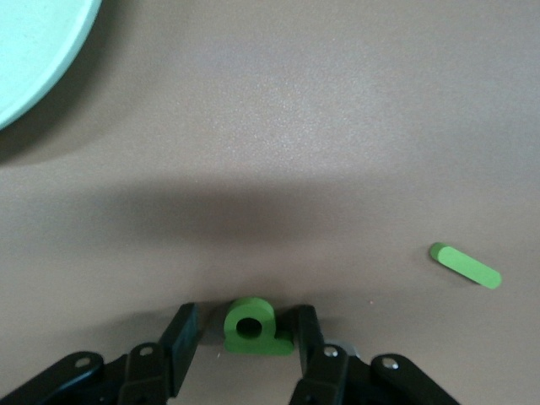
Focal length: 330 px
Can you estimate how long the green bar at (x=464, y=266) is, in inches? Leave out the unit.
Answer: 1.4
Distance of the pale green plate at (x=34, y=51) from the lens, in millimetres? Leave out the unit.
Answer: 131
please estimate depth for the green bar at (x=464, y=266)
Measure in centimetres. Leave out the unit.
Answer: 14.6
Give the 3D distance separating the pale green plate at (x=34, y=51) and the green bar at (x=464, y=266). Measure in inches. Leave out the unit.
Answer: 8.0
